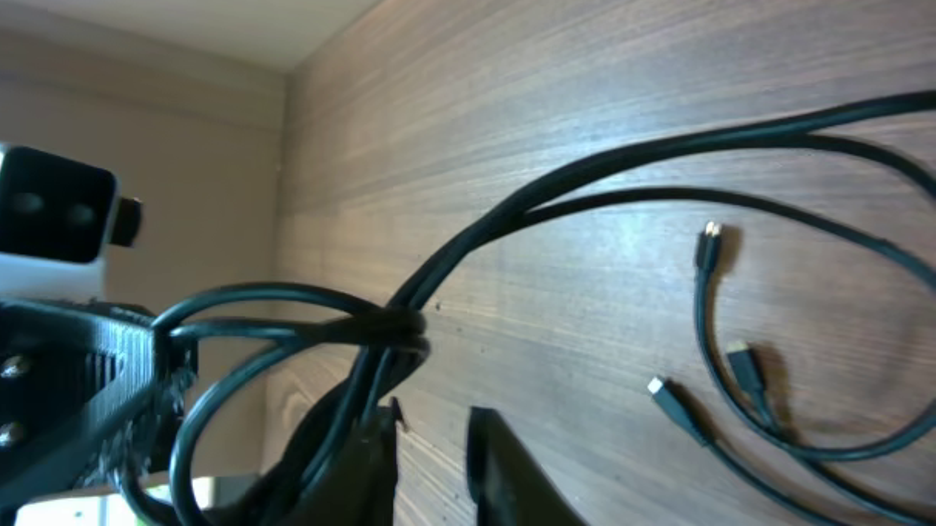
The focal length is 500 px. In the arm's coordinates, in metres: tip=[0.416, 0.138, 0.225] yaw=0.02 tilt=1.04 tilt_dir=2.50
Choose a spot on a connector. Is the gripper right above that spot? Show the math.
Connector: pixel (677, 409)
Where the gripper would land: (839, 360)
Error right in the image ~ -0.080 m
Error up in the image ~ -0.034 m
Image right, in the arm's axes = (cos(yaw), sin(yaw)) = (cos(0.02), sin(0.02)) = (1.000, 0.020)
Image up, in the arm's axes = (-sin(yaw), cos(yaw)) = (-0.020, 1.000)
Move = error right * image right + error up * image up = -0.080 * (1.000, 0.020) + (-0.034) * (-0.020, 1.000) = (-0.079, -0.036) m
New position = tip + move = (0.416, 0.138) + (-0.079, -0.036) = (0.337, 0.102) m
Length of the move = sqrt((-0.079)**2 + (-0.036)**2) = 0.087 m
Lined up (within 0.02 m)? 0.087 >= 0.02, so no
